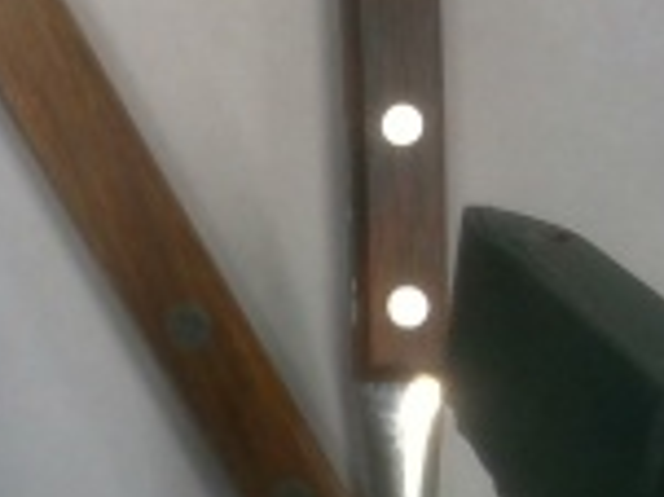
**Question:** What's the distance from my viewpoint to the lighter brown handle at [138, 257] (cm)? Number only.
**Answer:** 13.5

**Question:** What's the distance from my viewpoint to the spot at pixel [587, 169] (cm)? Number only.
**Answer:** 16.1

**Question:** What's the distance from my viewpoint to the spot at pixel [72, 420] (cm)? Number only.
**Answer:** 14.1

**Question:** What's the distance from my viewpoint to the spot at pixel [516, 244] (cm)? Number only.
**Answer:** 9.6

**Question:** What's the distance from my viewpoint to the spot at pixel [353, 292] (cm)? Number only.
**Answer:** 14.6

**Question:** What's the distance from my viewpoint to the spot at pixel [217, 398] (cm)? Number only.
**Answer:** 13.5

